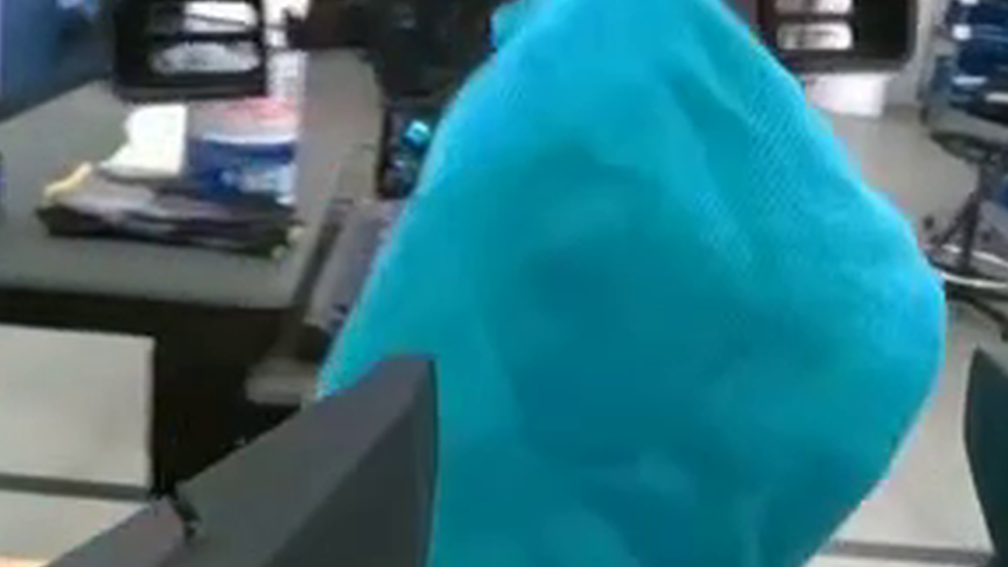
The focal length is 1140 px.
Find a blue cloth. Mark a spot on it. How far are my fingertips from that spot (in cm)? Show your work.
Where the fingertips would meet: at (694, 388), depth ≈ 11.0 cm
Blue cloth: at (656, 281), depth ≈ 14.7 cm
Forward = object depth − fingertip depth = 14.7 − 11.0 = 3.7 cm
Right of the fingertips ≈ -0.2 cm
Down from the fingertips ≈ -0.7 cm
Total distance = √(forward² + right² + down²) = √(3.7² + (-0.2)² + (-0.7)²) = 3.8 cm
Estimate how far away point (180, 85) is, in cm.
24.2
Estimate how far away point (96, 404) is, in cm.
280.6
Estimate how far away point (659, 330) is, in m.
0.148
